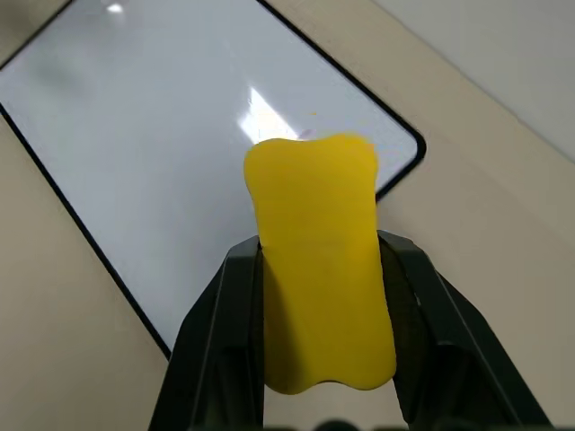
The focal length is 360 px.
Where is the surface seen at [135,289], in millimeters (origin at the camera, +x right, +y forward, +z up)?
(-89, 213, -45)

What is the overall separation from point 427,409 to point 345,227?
0.042m

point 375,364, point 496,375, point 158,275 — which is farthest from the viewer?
point 158,275

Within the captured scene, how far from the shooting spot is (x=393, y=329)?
8.0cm

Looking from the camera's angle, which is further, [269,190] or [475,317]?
[269,190]

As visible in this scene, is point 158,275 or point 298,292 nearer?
point 298,292

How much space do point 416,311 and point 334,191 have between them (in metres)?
0.036

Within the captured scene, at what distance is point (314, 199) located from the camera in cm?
9.0

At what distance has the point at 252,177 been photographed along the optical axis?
9.4cm

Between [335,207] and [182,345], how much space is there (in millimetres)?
48

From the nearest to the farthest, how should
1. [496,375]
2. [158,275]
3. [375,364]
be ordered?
[496,375] < [375,364] < [158,275]

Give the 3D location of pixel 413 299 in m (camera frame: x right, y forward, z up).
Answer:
(0.025, 0.069, -0.016)

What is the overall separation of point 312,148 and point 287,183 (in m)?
0.011

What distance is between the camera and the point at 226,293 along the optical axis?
70 millimetres

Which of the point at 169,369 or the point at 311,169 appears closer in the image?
the point at 169,369

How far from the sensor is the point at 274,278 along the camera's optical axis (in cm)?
8.7

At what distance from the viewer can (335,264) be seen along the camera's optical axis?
8.6cm

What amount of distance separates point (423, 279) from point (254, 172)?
49mm

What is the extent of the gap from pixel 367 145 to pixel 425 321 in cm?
4.8

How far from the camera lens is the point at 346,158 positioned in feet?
0.302

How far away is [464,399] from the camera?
6.3 cm

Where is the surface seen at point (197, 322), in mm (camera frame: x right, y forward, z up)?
(-16, 66, -20)

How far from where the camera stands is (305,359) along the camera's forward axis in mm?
83
